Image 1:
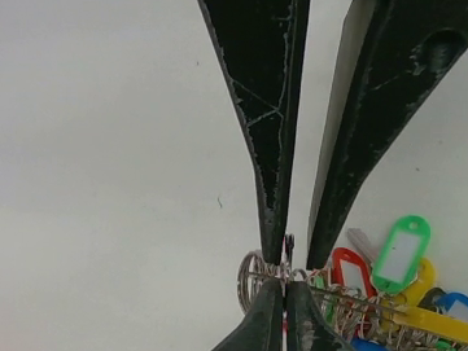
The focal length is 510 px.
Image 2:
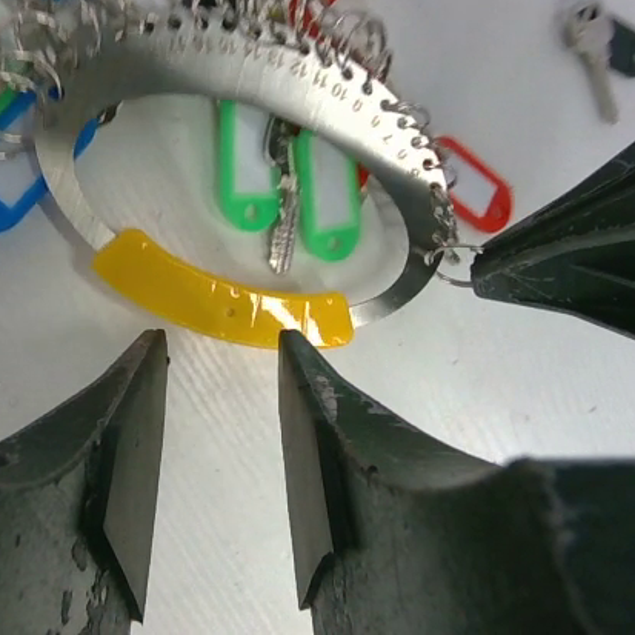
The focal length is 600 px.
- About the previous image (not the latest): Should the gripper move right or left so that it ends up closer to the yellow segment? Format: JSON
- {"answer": "right"}
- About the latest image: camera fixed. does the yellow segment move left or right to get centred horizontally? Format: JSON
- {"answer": "right"}
